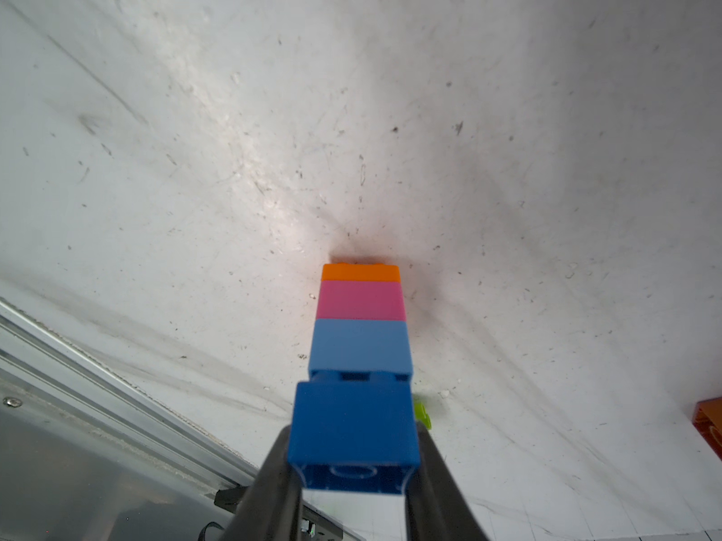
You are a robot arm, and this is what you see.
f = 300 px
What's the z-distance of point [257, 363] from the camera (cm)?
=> 17.4
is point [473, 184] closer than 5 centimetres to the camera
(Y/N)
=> N
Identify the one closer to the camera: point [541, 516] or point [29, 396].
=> point [29, 396]
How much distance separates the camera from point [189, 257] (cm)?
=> 12.6
